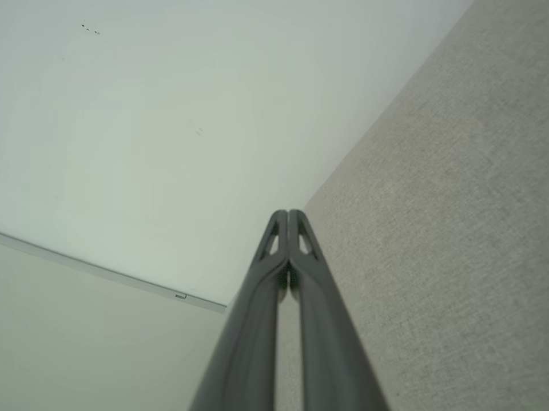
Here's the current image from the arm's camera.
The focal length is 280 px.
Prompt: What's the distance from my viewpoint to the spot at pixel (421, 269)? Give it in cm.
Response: 20.8 cm.

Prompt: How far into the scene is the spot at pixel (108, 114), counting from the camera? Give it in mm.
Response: 640 mm.

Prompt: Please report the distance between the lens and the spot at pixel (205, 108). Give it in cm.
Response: 60.3 cm.

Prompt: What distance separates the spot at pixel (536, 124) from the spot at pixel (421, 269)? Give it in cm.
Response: 12.4 cm.

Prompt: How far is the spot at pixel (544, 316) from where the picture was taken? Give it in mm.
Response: 131 mm.

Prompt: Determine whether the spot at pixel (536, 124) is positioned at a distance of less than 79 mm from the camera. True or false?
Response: False.

